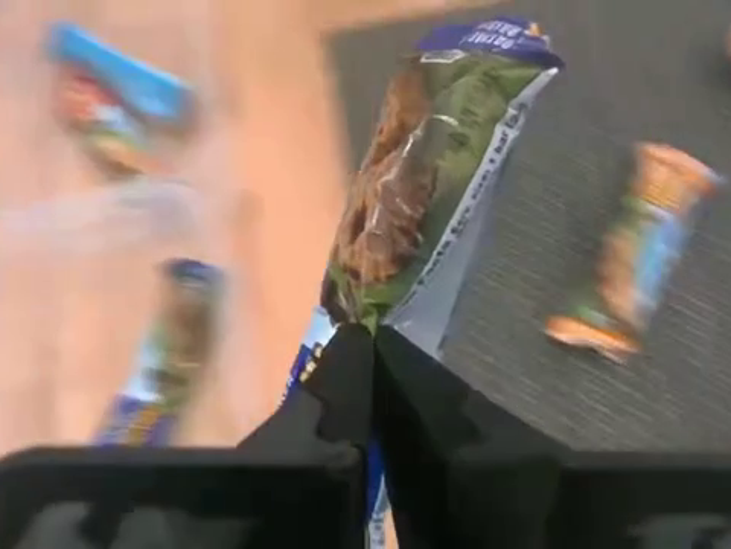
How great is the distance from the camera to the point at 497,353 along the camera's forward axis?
28.3cm

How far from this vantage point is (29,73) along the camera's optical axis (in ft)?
1.14

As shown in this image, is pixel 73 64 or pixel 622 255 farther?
pixel 73 64

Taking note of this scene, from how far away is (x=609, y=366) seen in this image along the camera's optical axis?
280mm

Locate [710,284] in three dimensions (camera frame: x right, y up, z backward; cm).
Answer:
(19.1, -0.6, -29.1)

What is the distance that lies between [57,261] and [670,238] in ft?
1.22

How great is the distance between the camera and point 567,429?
0.27 meters

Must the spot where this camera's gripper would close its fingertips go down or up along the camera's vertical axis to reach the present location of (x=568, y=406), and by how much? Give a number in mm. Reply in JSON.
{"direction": "down", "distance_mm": 52}

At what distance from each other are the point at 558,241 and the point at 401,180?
0.22 m

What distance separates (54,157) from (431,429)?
35.9 cm

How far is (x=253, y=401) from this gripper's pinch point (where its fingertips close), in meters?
0.19

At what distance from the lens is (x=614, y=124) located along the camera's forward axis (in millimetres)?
321

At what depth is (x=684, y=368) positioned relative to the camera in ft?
0.91

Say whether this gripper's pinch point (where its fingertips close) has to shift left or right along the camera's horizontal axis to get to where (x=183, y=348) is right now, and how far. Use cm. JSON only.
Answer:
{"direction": "left", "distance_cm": 10.2}

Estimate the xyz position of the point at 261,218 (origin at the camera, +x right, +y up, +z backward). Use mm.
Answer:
(-67, 35, -311)

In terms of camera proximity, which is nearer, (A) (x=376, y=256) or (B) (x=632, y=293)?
(A) (x=376, y=256)

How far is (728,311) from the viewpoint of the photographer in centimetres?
28.6

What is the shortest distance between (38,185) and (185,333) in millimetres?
164

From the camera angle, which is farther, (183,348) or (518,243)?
(518,243)

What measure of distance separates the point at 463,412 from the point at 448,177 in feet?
0.17

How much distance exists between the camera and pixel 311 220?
30.9cm

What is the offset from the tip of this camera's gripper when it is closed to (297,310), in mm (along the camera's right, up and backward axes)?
(-42, -3, -184)

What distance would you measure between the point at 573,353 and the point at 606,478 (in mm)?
265

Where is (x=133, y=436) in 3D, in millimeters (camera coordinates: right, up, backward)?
(-122, -85, -248)

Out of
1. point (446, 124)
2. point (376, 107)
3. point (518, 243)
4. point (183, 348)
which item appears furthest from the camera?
point (376, 107)

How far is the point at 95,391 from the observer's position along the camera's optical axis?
0.923ft

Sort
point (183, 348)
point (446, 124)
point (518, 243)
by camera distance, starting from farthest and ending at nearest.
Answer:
1. point (518, 243)
2. point (183, 348)
3. point (446, 124)
